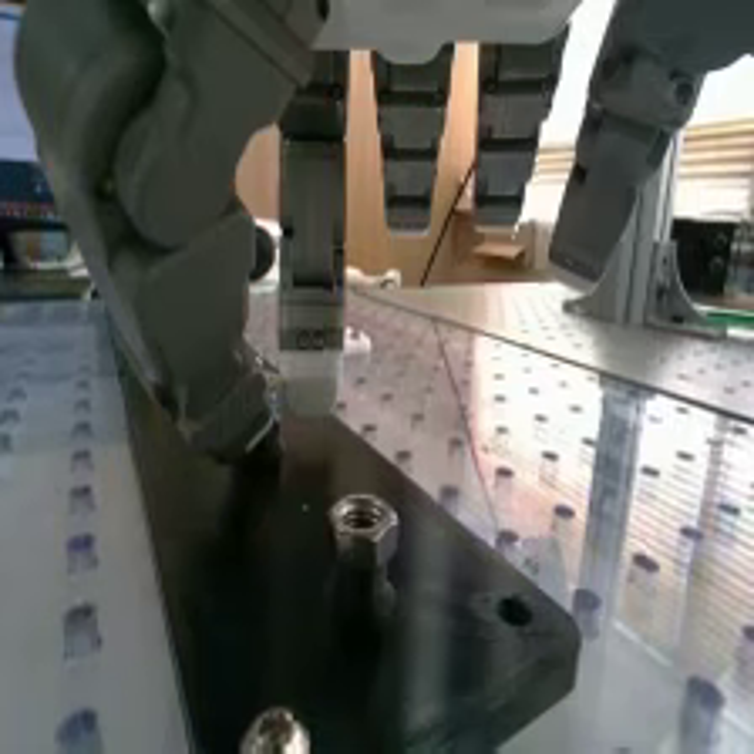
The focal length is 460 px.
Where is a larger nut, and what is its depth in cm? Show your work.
Pixel: (375, 536)
Edges: (334, 531), (395, 531)
Apparent size = 395 − 334 = 61 px
Physical size ≈ 1.1 cm
Distance = focal length × physical size ÷ apparent size = 460 × 1.1 ÷ 61 = 8.3 cm
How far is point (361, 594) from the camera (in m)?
0.087
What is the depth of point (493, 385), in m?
0.246
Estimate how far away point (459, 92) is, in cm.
343.3
